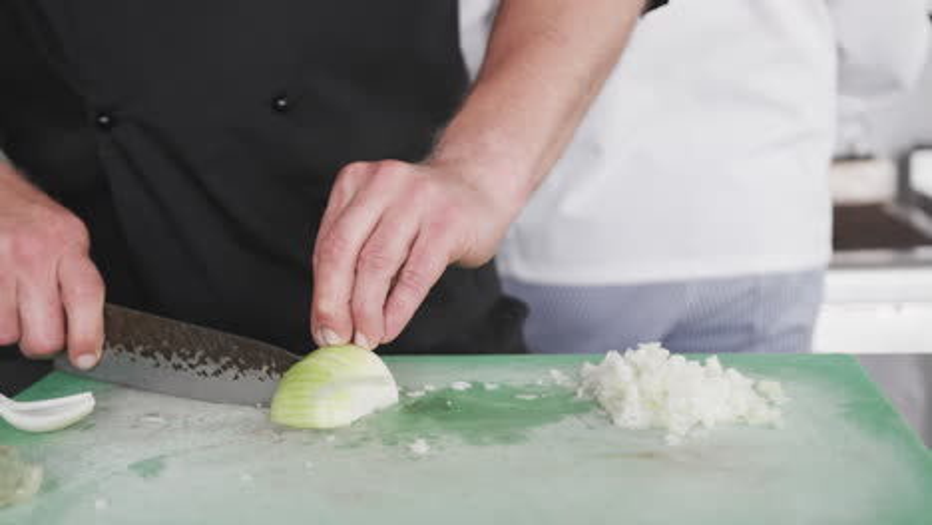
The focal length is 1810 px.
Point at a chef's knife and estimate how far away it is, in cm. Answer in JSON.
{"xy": [186, 360], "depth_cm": 127.5}
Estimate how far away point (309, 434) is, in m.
1.187
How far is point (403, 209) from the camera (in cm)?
122.7
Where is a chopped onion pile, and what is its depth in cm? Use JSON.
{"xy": [678, 392], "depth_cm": 116.6}
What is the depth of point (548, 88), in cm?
135.7
